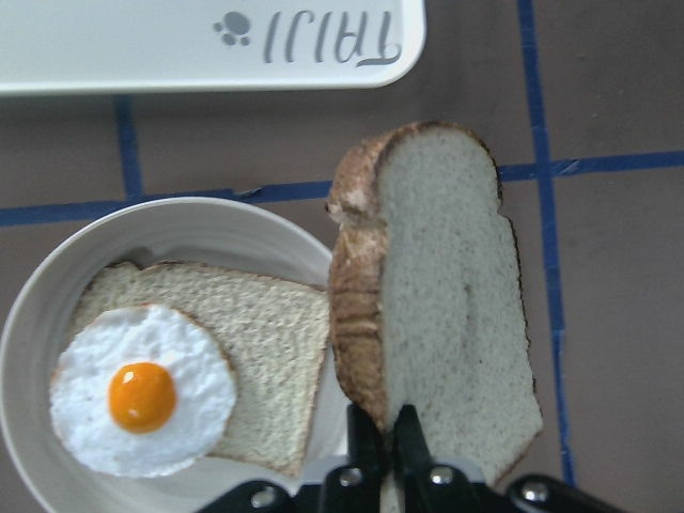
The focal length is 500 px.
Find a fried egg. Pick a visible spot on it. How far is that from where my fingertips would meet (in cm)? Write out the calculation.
Where the fingertips would meet: at (380, 435), depth ≈ 16.0 cm
Fried egg: at (143, 389), depth ≈ 25.2 cm
Forward = object depth - fingertip depth = 25.2 - 16.0 = 9.2 cm
Right of the fingertips ≈ -11.3 cm
Down from the fingertips ≈ 1.0 cm
Distance = sqrt(forward^2 + right^2 + down^2) = sqrt(9.2^2 + (-11.3)^2 + 1.0^2) = 14.6 cm
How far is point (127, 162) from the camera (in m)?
0.281
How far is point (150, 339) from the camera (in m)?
0.260
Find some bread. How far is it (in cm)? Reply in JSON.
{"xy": [429, 320], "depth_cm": 16.2}
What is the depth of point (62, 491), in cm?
26.0
